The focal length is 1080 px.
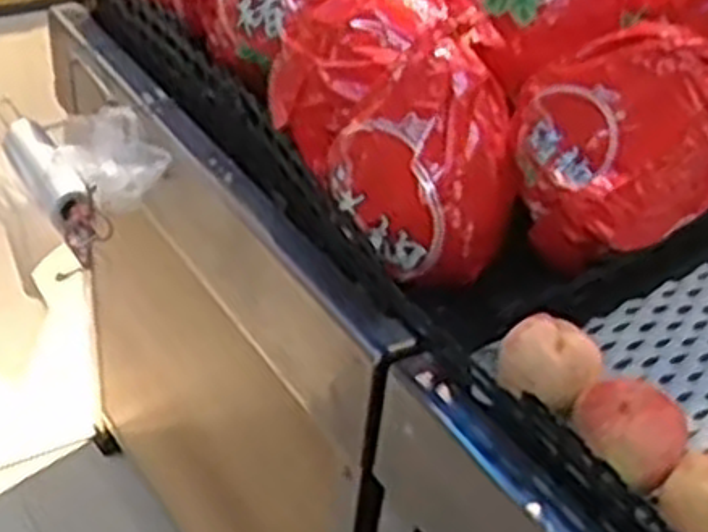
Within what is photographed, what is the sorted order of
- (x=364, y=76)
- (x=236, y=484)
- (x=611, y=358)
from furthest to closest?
(x=236, y=484), (x=364, y=76), (x=611, y=358)

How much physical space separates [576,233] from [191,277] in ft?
1.873

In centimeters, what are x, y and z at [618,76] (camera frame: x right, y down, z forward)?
(22.4, -16.0, 92.7)

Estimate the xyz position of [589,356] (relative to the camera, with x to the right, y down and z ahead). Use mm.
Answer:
(189, 73, 865)

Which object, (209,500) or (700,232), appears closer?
(700,232)

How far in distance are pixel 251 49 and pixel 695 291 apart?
0.574m

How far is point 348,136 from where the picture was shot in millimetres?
1005

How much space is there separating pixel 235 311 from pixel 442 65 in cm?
40.9

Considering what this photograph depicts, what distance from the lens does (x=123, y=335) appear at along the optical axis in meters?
1.677

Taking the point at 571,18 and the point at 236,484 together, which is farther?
the point at 236,484

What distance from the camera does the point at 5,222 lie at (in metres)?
1.320

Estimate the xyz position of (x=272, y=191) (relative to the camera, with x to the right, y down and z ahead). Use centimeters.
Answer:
(-8.9, -8.0, 117.1)

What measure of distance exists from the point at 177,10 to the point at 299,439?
0.582 metres

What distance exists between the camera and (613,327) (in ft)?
3.146

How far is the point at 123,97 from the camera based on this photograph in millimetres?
1351

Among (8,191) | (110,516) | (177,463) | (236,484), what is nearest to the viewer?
(8,191)

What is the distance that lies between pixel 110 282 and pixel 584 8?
860 millimetres

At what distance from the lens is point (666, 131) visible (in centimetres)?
91.9

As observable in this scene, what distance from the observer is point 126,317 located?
165.0cm

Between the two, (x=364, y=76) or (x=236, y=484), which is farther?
(x=236, y=484)

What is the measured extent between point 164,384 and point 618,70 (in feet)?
2.918

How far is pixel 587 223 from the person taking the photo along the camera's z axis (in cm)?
90.8

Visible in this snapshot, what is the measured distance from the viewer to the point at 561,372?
33.64 inches
